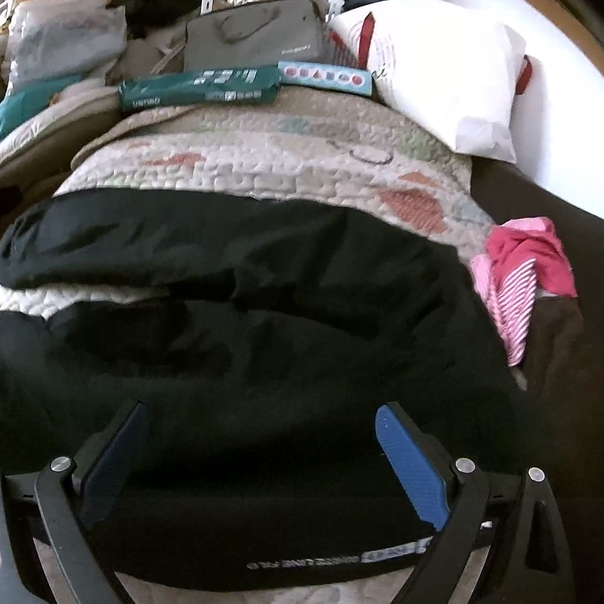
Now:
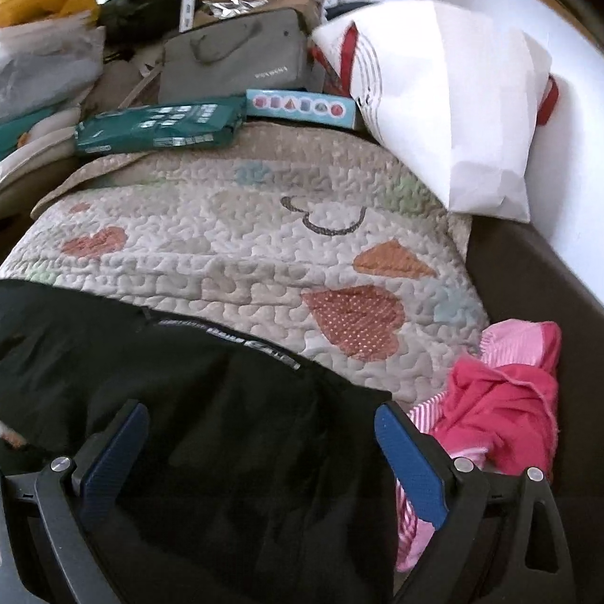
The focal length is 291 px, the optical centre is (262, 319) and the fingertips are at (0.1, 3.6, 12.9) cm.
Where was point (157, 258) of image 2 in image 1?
[252, 164]
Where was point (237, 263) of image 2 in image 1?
[322, 168]
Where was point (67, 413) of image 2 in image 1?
[198, 262]
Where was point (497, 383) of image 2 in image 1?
[523, 240]
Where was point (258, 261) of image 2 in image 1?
[336, 168]
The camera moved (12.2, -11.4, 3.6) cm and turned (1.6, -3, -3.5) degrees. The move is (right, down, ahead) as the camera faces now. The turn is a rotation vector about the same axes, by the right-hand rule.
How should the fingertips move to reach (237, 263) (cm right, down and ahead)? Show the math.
Same point in image 1: (322, 168)
Lens distortion: too large to triangulate
Estimated depth: about 27.2 cm
Right of the camera: about -2.4 cm
Down from the camera: about -5.4 cm
Offset = (right, down, depth) - fingertips = (-2.4, -5.4, 27.2) - (0.1, 3.6, 12.9) = (-2.5, -9.0, 14.3) cm
Between the fingers? no
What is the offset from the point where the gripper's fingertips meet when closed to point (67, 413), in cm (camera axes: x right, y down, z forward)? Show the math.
Same point in image 1: (198, 262)
Lens distortion: too large to triangulate
Estimated depth: about 17.4 cm
Right of the camera: about -14.6 cm
Down from the camera: about 7.0 cm
Offset = (right, down, depth) - fingertips = (-14.6, 7.0, 17.4) - (0.1, 3.6, 12.9) = (-14.7, 3.4, 4.5) cm
Between the fingers? no
